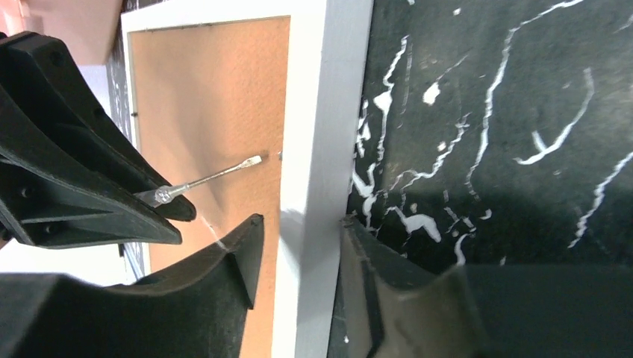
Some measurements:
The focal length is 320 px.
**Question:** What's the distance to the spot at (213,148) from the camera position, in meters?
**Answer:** 0.223 m

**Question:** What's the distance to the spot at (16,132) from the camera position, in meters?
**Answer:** 0.144 m

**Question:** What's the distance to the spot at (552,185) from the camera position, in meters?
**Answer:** 0.088 m

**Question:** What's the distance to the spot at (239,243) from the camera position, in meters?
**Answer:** 0.102 m

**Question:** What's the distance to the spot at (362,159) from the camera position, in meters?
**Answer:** 0.141 m

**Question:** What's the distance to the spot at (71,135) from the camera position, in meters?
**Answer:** 0.175 m

